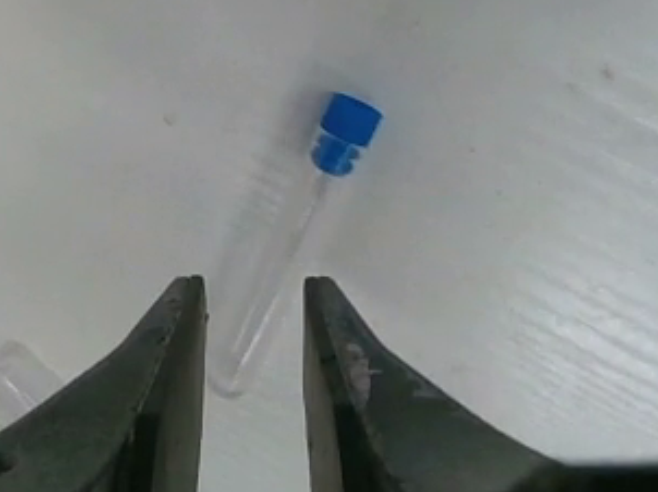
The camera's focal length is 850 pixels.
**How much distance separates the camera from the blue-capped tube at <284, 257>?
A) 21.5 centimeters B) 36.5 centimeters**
A) 21.5 centimeters

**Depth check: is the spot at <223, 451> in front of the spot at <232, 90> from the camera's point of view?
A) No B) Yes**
A) No

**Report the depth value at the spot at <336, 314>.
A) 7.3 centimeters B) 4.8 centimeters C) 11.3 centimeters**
C) 11.3 centimeters

